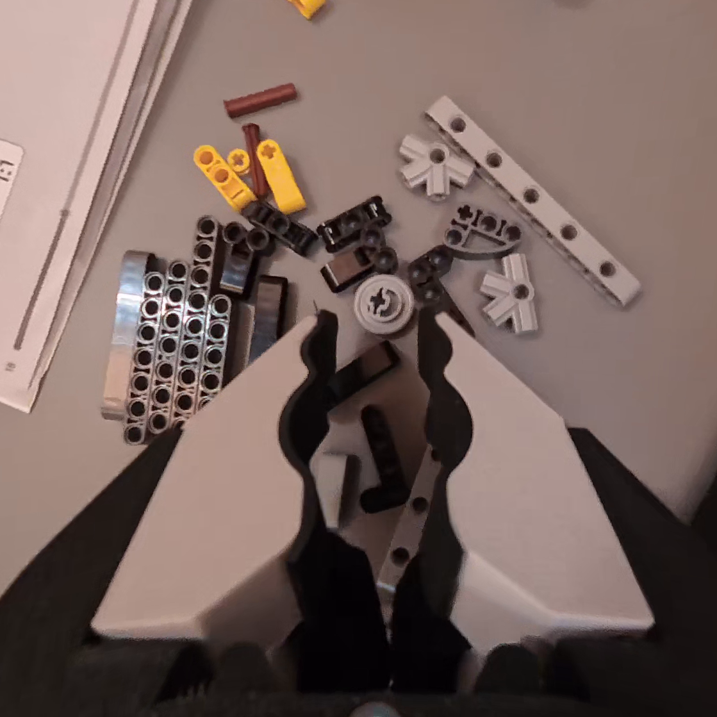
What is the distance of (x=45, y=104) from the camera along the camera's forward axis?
181 millimetres

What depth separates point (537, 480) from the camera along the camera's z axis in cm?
8.2

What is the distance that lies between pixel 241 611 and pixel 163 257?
0.14 meters

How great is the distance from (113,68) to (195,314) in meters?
0.09

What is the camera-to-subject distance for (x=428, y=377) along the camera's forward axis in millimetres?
128

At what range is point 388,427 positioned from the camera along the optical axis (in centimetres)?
16.1

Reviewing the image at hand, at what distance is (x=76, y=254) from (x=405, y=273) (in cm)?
11.0

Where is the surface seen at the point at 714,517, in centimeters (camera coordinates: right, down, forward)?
(10.1, 4.5, 13.9)

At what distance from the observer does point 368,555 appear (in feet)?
0.52

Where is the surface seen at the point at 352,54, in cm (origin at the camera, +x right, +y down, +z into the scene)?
(-0.1, -10.1, 17.8)

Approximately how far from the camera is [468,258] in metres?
0.16

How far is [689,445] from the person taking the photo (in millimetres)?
150

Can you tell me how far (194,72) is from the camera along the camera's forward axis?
7.24 inches

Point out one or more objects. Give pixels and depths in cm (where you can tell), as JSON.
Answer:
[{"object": "grey holed beam", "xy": [411, 516]}, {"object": "long grey beam", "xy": [534, 200], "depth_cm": 16.2}, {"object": "grey round disc", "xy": [384, 302], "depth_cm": 16.0}]
